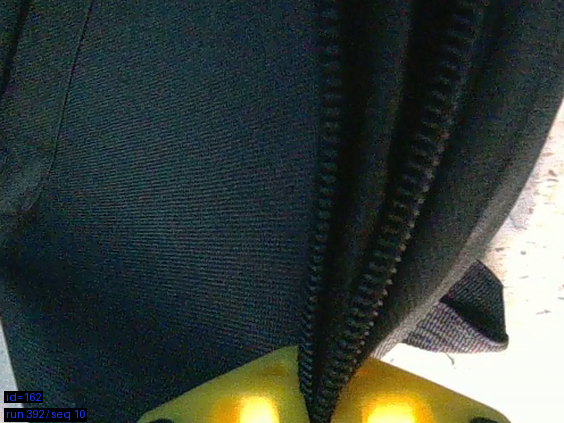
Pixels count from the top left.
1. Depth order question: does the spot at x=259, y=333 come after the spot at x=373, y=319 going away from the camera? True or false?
true
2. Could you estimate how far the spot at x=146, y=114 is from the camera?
14.6 cm
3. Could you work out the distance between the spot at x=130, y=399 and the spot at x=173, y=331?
2.3 cm
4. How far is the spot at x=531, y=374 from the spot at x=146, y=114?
16.5 cm
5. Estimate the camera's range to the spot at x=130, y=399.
13.7 cm
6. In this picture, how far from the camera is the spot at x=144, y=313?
14.6 cm
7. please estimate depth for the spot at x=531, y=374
15.8 cm
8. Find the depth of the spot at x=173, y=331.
14.1 cm
